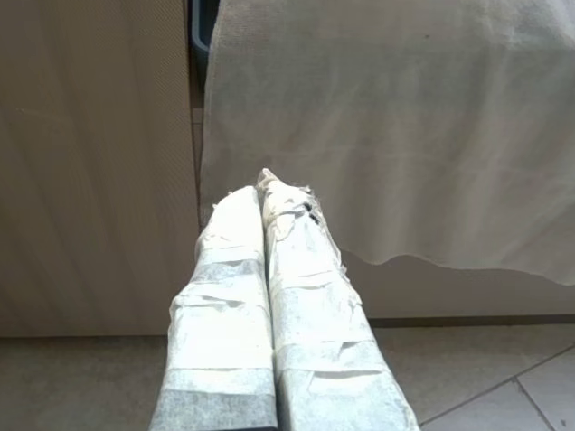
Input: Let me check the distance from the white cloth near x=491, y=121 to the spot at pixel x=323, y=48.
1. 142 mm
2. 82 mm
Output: 1
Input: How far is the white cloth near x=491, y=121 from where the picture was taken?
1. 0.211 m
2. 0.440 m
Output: 2
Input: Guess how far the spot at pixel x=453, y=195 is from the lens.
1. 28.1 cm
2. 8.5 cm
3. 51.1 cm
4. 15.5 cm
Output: 3
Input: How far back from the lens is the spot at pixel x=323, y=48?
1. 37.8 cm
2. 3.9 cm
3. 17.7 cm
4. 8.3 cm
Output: 1
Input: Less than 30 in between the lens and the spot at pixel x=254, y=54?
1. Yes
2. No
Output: 1
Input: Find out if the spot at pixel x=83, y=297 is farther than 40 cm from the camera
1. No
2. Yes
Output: 2
